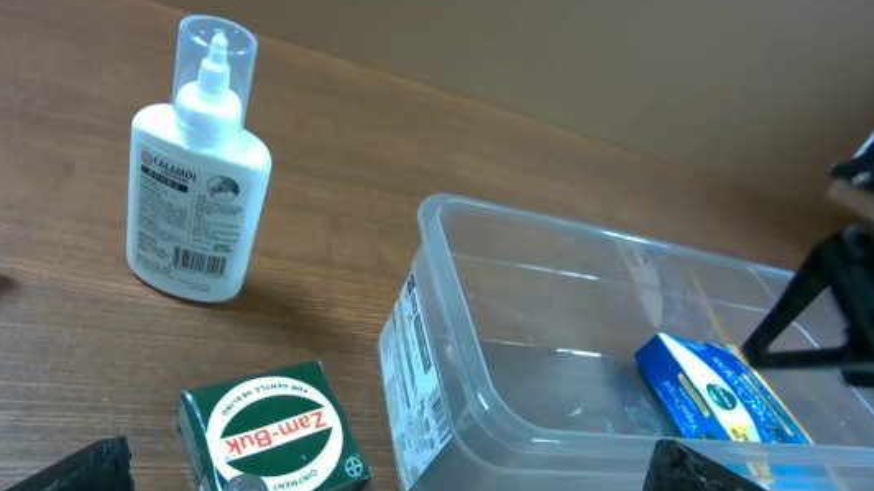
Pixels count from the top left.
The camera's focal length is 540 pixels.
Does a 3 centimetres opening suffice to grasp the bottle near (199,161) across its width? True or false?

False

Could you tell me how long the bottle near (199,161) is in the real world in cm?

13.5

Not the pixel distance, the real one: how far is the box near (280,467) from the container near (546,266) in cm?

17.8

